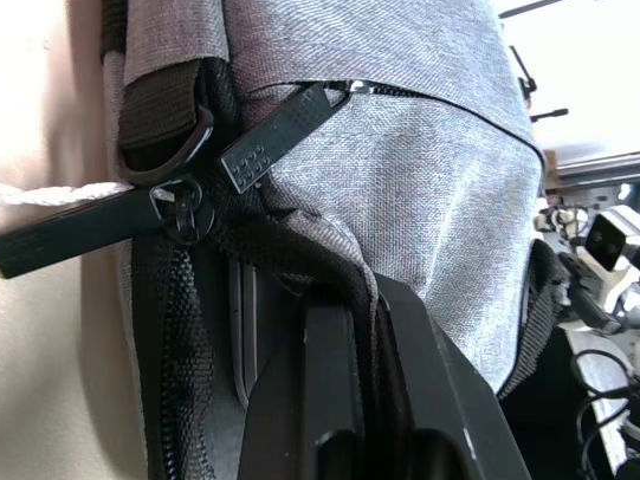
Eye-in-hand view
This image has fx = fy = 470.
[request] Distance of the spot at pixel (457, 24) from camera < 9 cm?
[reply] No
[request] How far is the spot at pixel (393, 12) from me, looking through this camera in centimetres?
[reply] 11.3 cm
[request] How far does the spot at pixel (122, 169) sit from the spot at pixel (459, 322) in centimetres?
[reply] 8.9 cm
